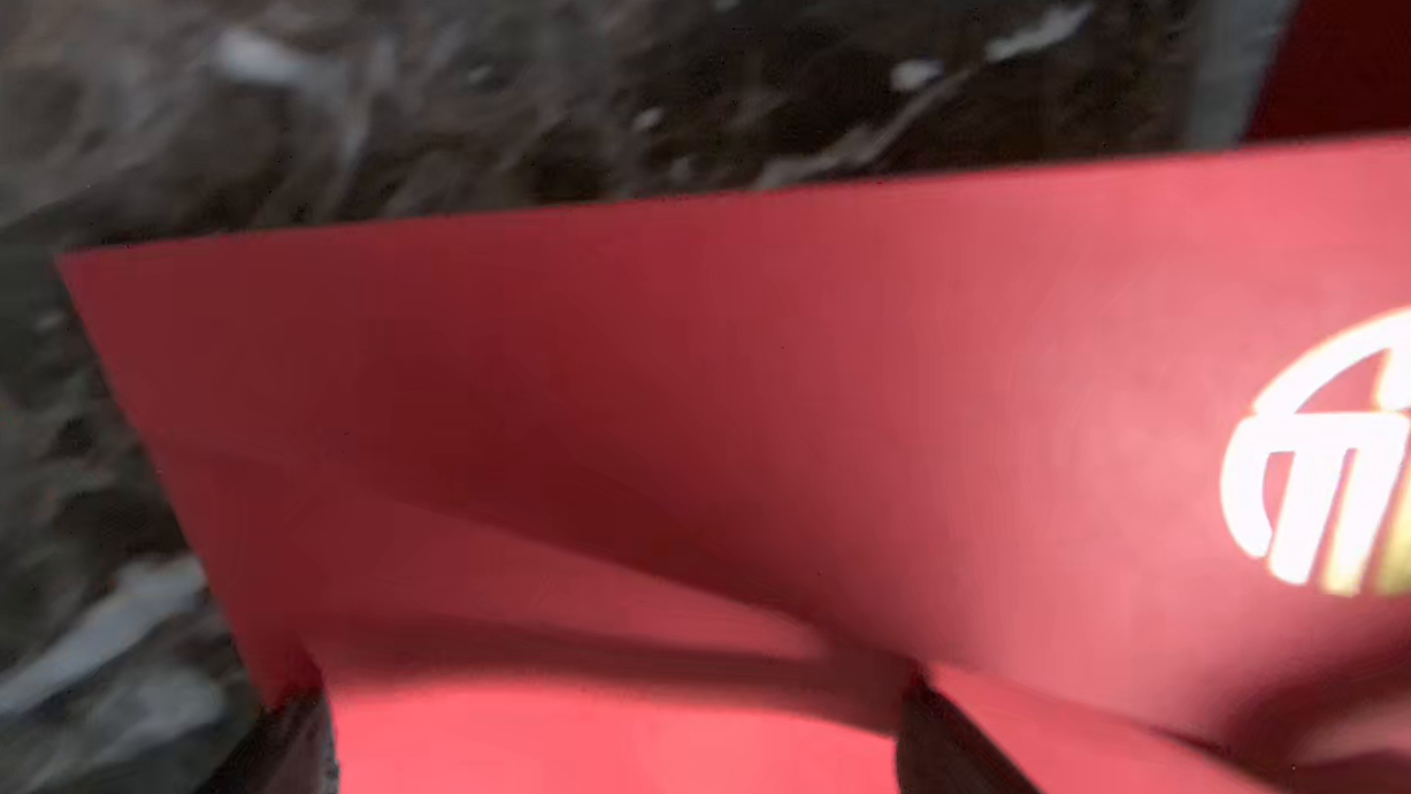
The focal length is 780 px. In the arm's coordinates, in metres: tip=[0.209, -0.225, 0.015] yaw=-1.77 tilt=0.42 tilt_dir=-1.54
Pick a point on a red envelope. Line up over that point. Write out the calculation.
Red envelope: pixel (1225, 449)
Where the gripper would land: (594, 722)
Error right in the picture ≈ 0.063 m
Error up in the picture ≈ 0.035 m
Picture right, in the arm's axes = (cos(yaw), sin(yaw)) = (cos(-1.77), sin(-1.77)) = (-0.198, -0.980)
Picture up, in the arm's axes = (-sin(yaw), cos(yaw)) = (0.980, -0.198)
Move = error right * picture right + error up * picture up = 0.063 * (-0.198, -0.980) + 0.035 * (0.980, -0.198) = (0.022, -0.069) m
New position = tip + move = (0.209, -0.225) + (0.022, -0.069) = (0.231, -0.294) m
Length of the move = sqrt(0.022^2 + (-0.069)^2) = 0.072 m
Lined up to begin with (within 0.02 m)? 0.072 >= 0.02, so no
